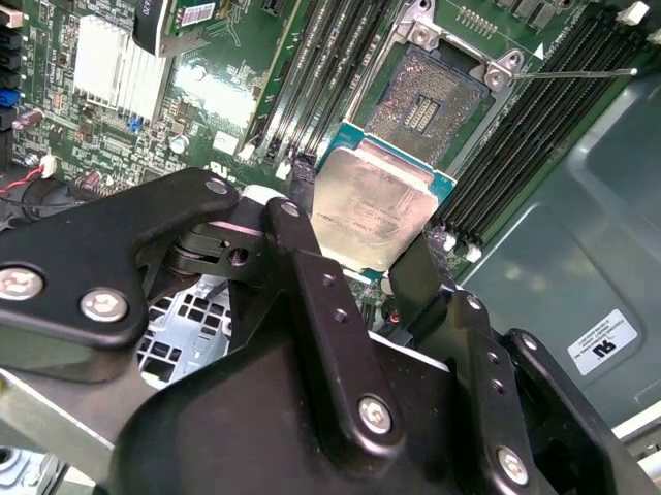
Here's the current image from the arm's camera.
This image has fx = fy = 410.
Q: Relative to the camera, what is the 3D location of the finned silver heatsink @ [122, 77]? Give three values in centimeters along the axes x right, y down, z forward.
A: (-11.2, -9.1, 22.0)
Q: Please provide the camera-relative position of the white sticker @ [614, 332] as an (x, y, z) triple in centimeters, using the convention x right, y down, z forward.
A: (12.3, 3.8, 17.5)
